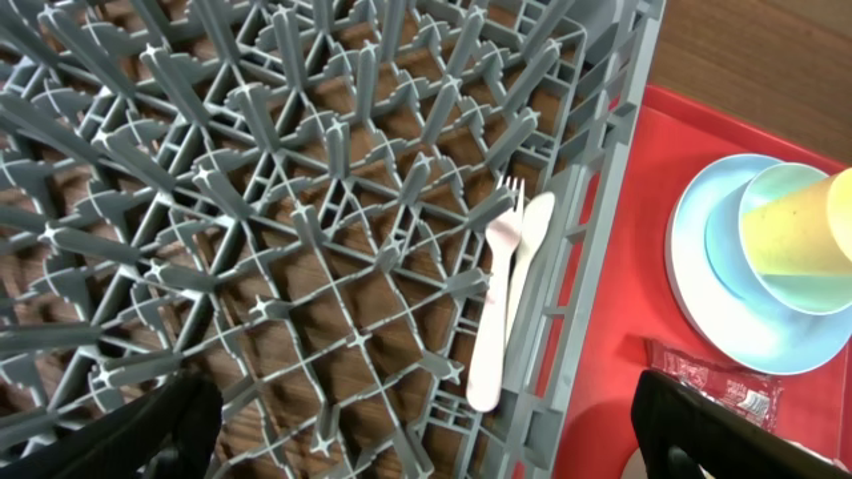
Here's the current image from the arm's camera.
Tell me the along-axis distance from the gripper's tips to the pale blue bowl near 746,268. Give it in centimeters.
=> 21.3 cm
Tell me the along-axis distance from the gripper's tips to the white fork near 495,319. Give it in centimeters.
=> 16.4 cm
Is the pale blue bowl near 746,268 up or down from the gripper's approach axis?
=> down
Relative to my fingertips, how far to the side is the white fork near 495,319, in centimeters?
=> 4.6 cm to the right
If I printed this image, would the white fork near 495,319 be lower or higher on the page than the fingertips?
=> higher
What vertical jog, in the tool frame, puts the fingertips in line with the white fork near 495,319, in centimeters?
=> 10.1 cm down
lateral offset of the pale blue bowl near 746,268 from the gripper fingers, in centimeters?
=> 24.4 cm to the right
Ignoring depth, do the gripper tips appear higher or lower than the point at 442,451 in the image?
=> higher
